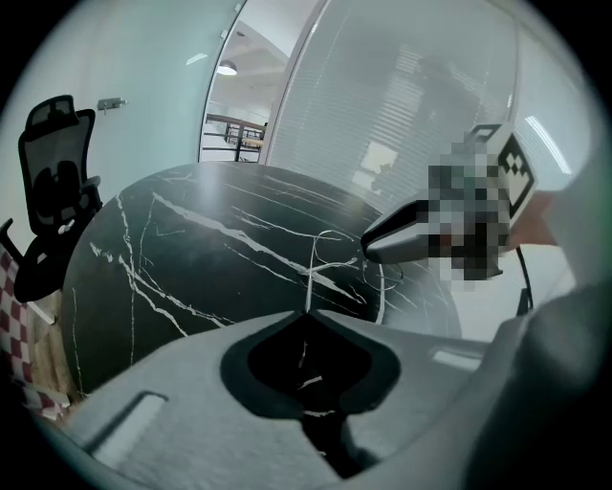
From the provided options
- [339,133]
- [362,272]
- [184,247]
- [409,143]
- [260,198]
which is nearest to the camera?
[184,247]

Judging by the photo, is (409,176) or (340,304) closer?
(340,304)

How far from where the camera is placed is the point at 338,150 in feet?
2.022

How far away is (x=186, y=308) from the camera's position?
9.4 centimetres

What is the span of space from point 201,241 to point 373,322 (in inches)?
8.77

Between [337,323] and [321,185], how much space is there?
57.0 centimetres

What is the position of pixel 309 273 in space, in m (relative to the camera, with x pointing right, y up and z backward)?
(0.005, -0.039, -0.174)

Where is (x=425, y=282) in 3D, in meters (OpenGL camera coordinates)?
(0.247, -0.085, -0.243)

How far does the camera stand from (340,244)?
252 mm

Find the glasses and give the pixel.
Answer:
[336,252]

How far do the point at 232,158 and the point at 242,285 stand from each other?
226.7cm

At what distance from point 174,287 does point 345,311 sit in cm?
17.1

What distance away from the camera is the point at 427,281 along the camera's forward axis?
9.80 inches

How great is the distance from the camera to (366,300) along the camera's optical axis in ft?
0.545

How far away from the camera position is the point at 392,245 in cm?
13.2

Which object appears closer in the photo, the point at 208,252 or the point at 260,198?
the point at 208,252

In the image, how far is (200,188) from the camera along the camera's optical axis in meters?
0.249

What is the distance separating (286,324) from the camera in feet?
0.281
